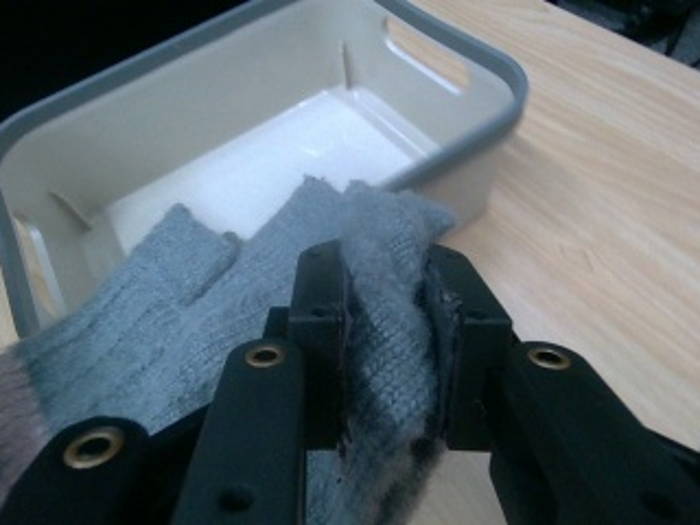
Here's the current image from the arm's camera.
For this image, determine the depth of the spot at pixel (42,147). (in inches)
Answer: I'd say 11.4 inches.
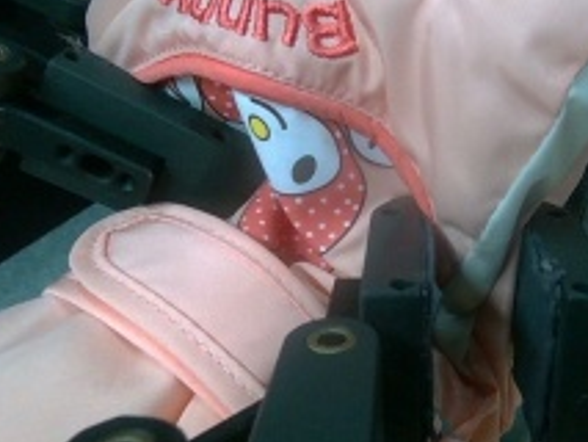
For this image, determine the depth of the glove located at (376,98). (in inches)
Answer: I'd say 3.8 inches.
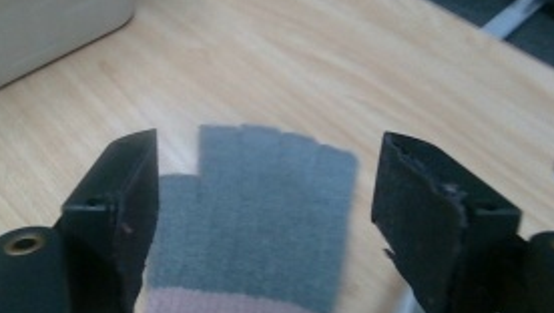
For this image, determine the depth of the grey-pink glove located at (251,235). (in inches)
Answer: I'd say 8.5 inches.
